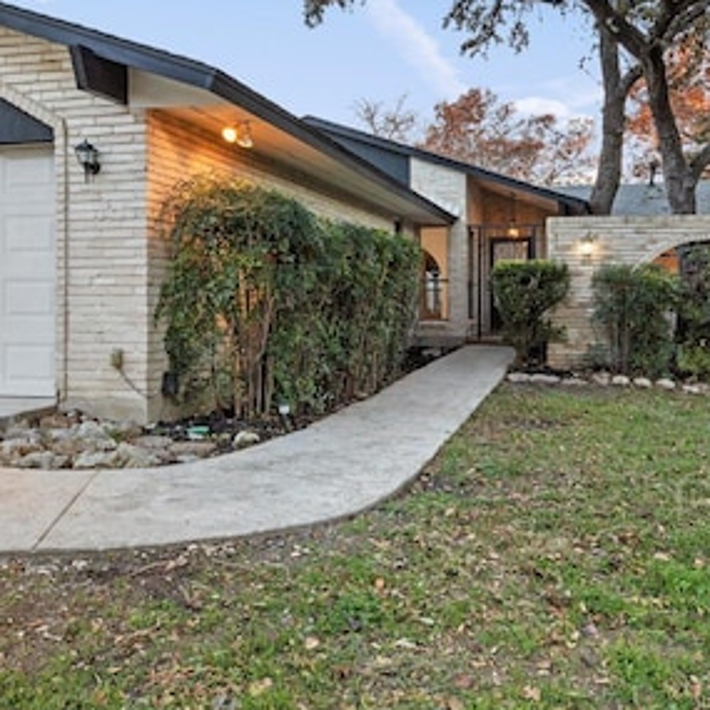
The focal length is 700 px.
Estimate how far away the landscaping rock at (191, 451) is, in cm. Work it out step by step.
Opposite edges: (166, 452), (218, 449)
Actual size ≈ 38.6 cm
Size in pixels = √((218 − 166)² + (452 − 449)²) = 52 px
Distance from the camera = focal length × actual size ÷ size in pixels = 700 × 38.6 ÷ 52 = 519.6 cm
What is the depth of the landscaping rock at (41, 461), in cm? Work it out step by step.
Opposite edges: (15, 460), (67, 460)
Actual size ≈ 35.0 cm
Size in pixels = 67 − 15 = 52 px
Distance from the camera = focal length × actual size ÷ size in pixels = 700 × 35.0 ÷ 52 = 471.2 cm
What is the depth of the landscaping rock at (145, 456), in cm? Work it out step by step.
Opposite edges: (114, 454), (167, 457)
Actual size ≈ 37.4 cm
Size in pixels = √((167 − 114)² + (457 − 454)²) = 53 px
Distance from the camera = focal length × actual size ÷ size in pixels = 700 × 37.4 ÷ 53 = 494.0 cm
